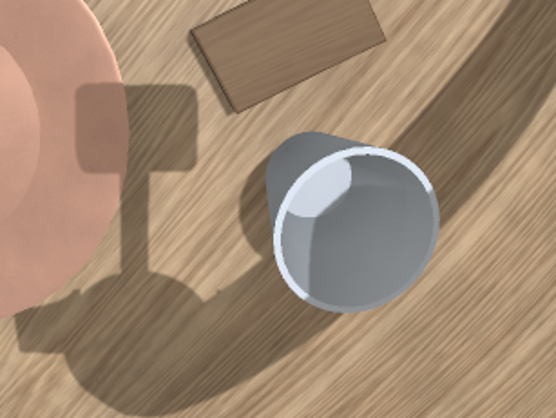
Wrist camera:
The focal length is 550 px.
Ranking the cup at (348, 221) and the block at (288, 35) by depth, the farther comes out as the cup.
For the surface at (326, 265) versus the surface at (42, 388), closer to the camera is the surface at (326, 265).
As far as I can tell, the surface at (287, 57) is 25.3 centimeters from the camera.
Of the surface at (419, 239) and the surface at (238, 185), the camera is farther from the surface at (238, 185).
